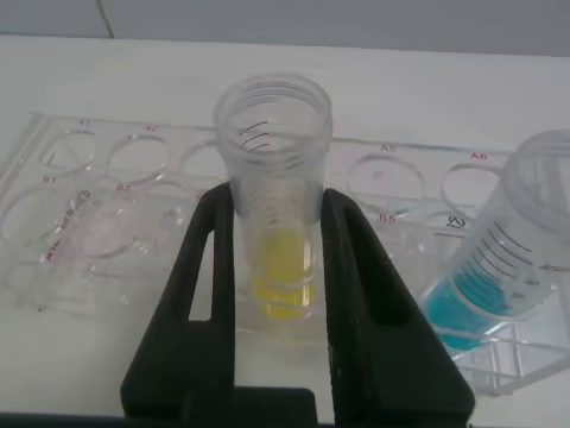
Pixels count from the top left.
Of the point at (222,304) and the point at (412,225), the one sitting further away is the point at (412,225).
The camera is separated from the point at (363,347) by 3.0 inches.
The point at (252,190) sits 4.6 inches from the camera.
Depth comparison of the point at (386,339) and the point at (371,171): the farther is the point at (371,171).
Looking through the camera, the point at (286,221) is about 4.9 inches away.
